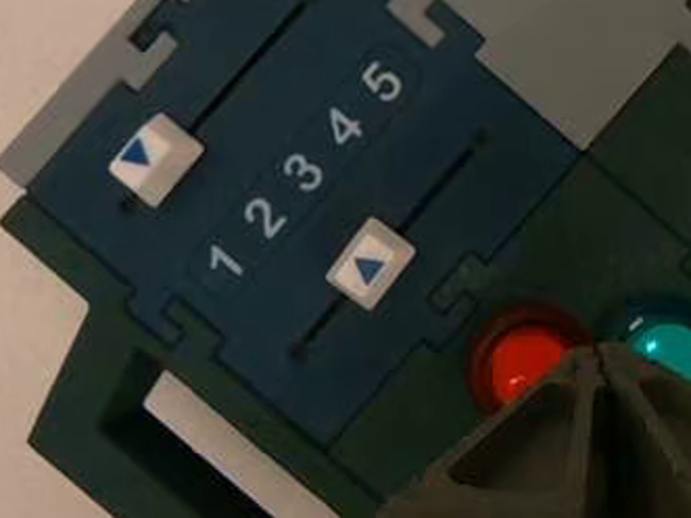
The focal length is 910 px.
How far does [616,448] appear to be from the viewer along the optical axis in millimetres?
119

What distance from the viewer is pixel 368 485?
9.27 inches

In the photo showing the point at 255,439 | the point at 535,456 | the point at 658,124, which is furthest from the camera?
the point at 255,439

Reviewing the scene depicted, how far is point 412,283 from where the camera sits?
0.231 meters

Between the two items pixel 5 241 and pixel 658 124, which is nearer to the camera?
pixel 658 124

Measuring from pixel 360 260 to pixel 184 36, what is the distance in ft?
0.242

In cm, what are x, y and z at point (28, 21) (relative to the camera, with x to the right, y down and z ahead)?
(-10.7, -8.3, 33.9)

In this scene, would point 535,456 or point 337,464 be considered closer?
point 535,456

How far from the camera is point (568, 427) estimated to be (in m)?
0.102

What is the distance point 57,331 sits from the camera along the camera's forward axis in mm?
343

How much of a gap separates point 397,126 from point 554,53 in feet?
0.144

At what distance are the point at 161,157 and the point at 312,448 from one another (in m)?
0.081

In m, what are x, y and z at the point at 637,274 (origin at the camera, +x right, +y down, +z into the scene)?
(0.074, 0.004, 0.221)

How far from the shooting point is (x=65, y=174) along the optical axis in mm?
245

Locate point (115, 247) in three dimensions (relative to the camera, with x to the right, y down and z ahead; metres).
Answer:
(-0.056, -0.003, 0.244)

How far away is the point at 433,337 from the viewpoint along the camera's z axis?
231 millimetres

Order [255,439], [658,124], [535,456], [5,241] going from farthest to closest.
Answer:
[5,241] > [255,439] > [658,124] > [535,456]

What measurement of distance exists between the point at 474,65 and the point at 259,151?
0.191ft

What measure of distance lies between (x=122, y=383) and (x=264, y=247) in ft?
0.168

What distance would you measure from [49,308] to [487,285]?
0.179 m

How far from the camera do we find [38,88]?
0.340 metres

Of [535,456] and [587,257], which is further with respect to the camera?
[587,257]

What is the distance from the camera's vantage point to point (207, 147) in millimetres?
239
